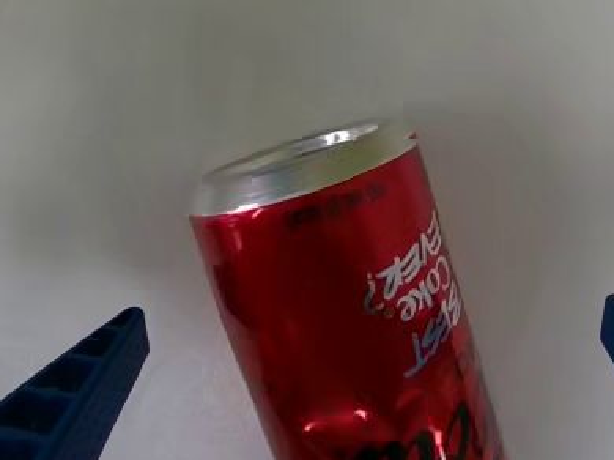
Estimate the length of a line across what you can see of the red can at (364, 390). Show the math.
Physical size ≈ 4.8 cm
Opposite edges: (262, 420), (478, 357)
Apparent size = √((478 − 262)² + (420 − 357)²) = 225 px
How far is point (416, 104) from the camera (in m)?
0.17
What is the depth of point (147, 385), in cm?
16.4
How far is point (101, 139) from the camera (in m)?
0.16
